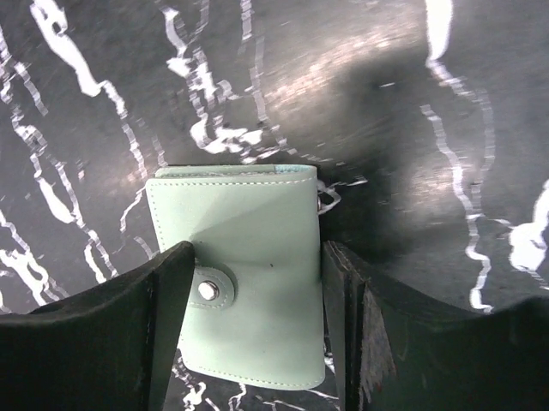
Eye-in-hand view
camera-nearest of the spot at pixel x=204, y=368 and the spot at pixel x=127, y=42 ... the spot at pixel x=127, y=42
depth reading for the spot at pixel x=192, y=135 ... 150 millimetres
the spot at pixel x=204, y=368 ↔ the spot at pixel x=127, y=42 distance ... 158 millimetres
